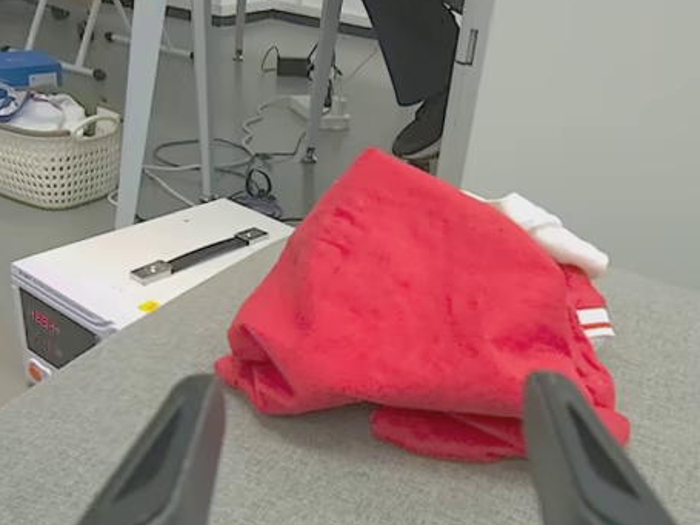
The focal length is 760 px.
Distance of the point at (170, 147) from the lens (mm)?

approximately 1789 mm

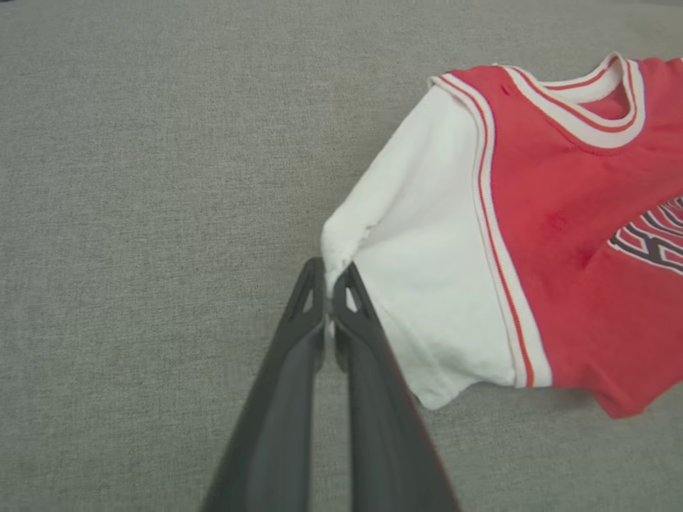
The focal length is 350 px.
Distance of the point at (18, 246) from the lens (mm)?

approximately 174 mm

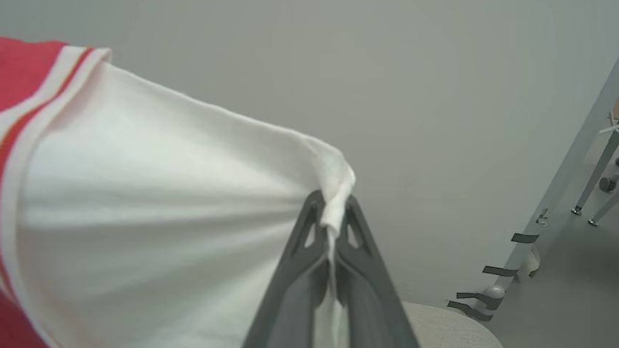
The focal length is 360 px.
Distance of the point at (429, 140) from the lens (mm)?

approximately 564 mm

